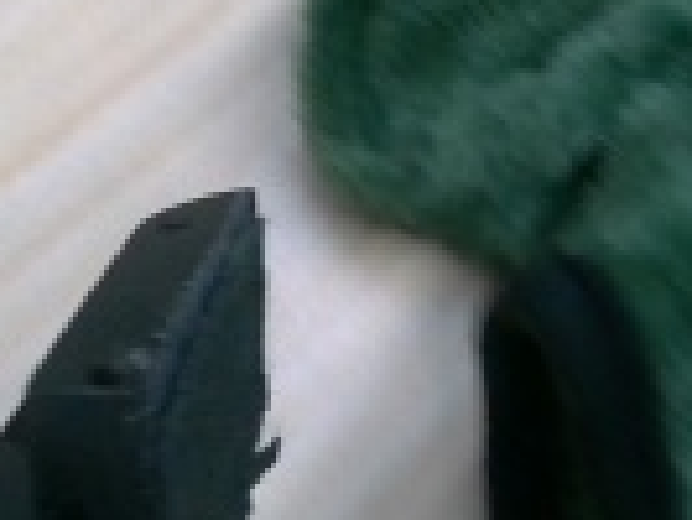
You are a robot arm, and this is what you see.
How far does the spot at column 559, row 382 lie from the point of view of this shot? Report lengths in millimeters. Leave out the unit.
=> 113
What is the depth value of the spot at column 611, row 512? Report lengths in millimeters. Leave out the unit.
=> 108
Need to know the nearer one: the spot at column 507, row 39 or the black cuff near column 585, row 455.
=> black cuff near column 585, row 455
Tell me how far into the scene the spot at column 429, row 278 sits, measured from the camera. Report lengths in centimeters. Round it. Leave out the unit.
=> 17
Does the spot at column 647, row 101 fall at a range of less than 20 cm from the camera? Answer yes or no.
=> Yes.
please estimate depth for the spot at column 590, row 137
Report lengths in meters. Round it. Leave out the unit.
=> 0.15
